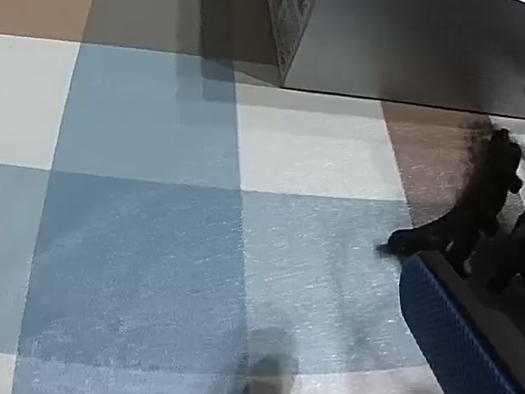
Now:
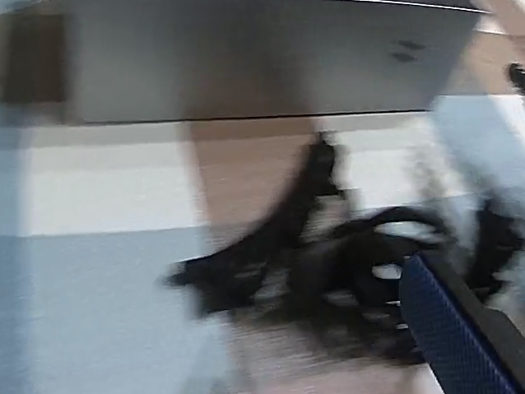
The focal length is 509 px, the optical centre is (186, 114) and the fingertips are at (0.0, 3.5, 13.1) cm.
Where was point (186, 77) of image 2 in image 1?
[391, 56]
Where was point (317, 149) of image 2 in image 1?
[498, 144]
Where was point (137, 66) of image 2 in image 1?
[354, 37]
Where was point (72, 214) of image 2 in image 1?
[282, 174]
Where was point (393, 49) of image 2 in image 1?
out of view
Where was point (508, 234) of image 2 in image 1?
out of view
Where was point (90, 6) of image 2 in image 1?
out of view
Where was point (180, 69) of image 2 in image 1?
[388, 47]
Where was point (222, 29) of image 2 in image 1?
[430, 14]
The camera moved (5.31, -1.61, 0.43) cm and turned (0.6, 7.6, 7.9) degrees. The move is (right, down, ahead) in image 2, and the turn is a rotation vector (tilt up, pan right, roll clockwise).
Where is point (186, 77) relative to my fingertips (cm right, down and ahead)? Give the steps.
In image 1: (391, 56)
Lens distortion: too large to triangulate
Depth by eye ≈ 19.4 cm
Right of the camera = (x − centre x) × depth ÷ focal length = (186 − 186) × 19.4 ÷ 509 = 0.0 cm
Down from the camera = (y − centre y) × depth ÷ focal length = (77 − 114) × 19.4 ÷ 509 = -1.4 cm
From the fingertips = (right, down, depth) − fingertips = (0.0, -1.4, 19.4) − (0.0, 3.5, 13.1) = (0.0, -4.9, 6.3) cm
Between the fingers? no
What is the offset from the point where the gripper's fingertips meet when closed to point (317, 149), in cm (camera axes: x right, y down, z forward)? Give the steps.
In image 1: (498, 144)
Lens distortion: too large to triangulate
Depth by eye ≈ 20.3 cm
Right of the camera = (x − centre x) × depth ÷ focal length = (317 − 186) × 20.3 ÷ 509 = 5.2 cm
Down from the camera = (y − centre y) × depth ÷ focal length = (149 − 114) × 20.3 ÷ 509 = 1.4 cm
From the fingertips = (right, down, depth) − fingertips = (5.2, 1.4, 20.3) − (0.0, 3.5, 13.1) = (5.2, -2.1, 7.2) cm
Between the fingers? no
